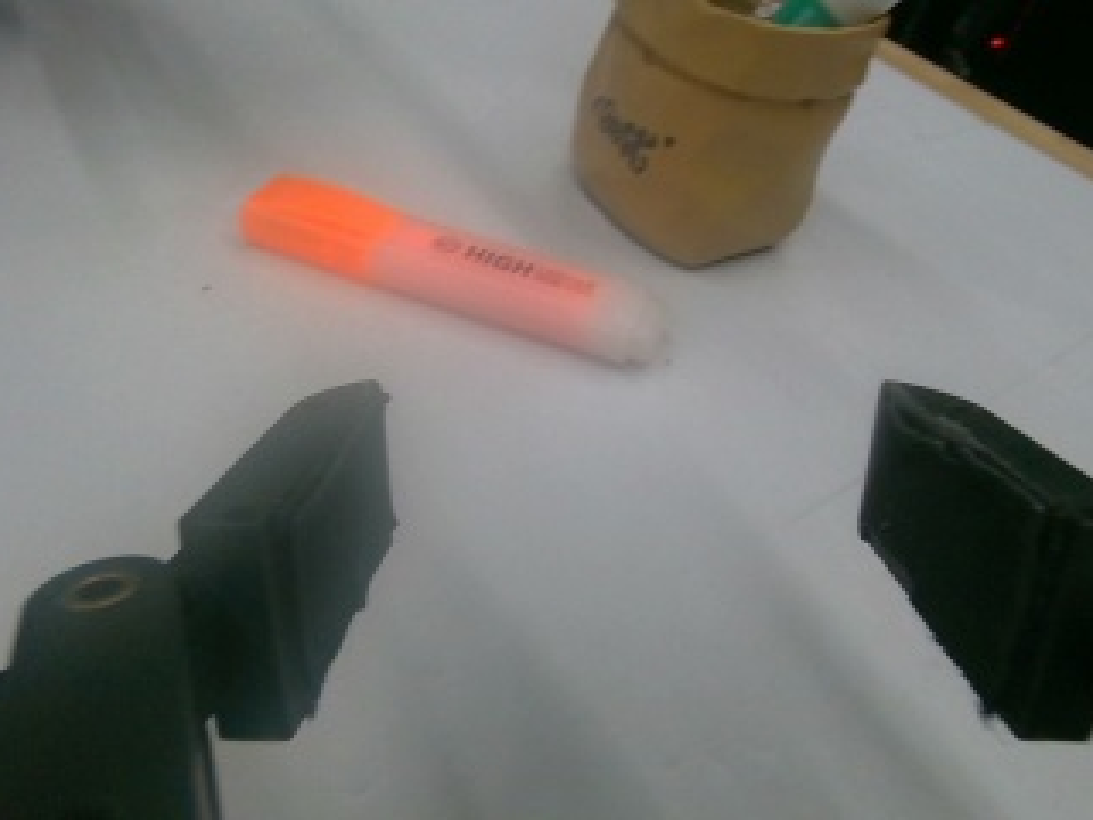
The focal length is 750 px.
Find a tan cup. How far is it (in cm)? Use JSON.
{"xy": [718, 90], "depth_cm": 19.9}
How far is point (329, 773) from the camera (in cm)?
12.3
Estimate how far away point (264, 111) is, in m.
0.264
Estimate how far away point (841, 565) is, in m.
0.169
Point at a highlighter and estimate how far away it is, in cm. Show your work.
Pixel: (305, 216)
Endpoints: (248, 200), (663, 339)
Size in the image = √((663 − 248)² + (339 − 200)²) = 438 px
Real size ≈ 12.1 cm
Distance from the camera = focal length × real size ÷ size in the image = 750 × 12.1 ÷ 438 = 20.7 cm
